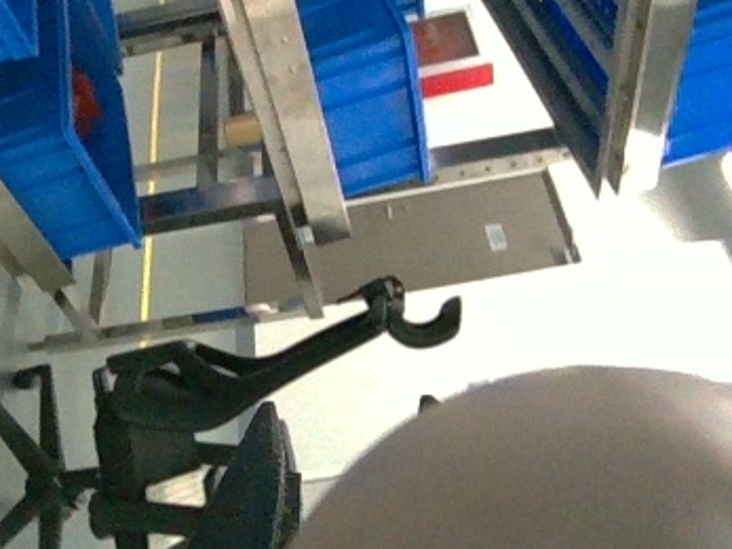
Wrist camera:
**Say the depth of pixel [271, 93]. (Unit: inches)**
50.0 in

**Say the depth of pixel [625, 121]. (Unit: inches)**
56.1 in

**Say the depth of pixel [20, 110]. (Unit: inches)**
53.6 in

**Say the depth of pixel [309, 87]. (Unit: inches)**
50.4 in

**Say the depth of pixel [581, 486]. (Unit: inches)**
2.8 in

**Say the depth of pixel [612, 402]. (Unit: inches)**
3.0 in

